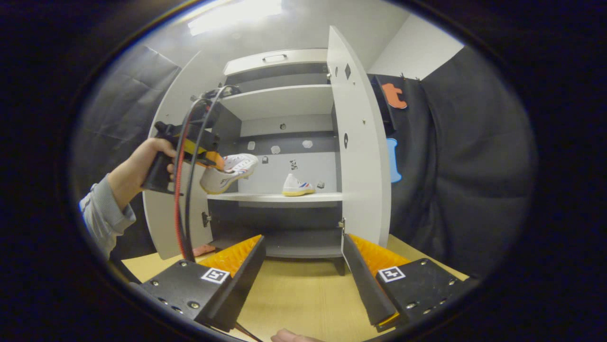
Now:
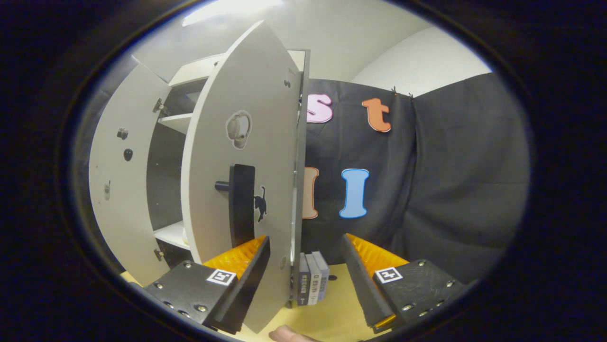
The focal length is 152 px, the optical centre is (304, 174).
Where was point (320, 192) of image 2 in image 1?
hidden
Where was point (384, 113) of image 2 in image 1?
[398, 94]
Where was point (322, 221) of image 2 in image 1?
hidden
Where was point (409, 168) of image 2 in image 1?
[430, 138]
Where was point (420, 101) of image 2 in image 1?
[426, 82]
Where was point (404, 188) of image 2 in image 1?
[430, 156]
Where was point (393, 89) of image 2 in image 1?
[402, 75]
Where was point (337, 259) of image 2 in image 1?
hidden
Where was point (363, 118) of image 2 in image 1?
[383, 99]
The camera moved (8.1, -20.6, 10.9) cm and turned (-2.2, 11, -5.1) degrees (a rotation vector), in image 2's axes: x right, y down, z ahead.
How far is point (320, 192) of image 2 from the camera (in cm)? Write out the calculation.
In image 1: hidden, so can't triangulate
Depth by eye ≈ 80.6 cm
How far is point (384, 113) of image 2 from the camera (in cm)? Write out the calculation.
In image 1: (398, 94)
Lens distortion: too large to triangulate
Depth by eye ≈ 81.9 cm
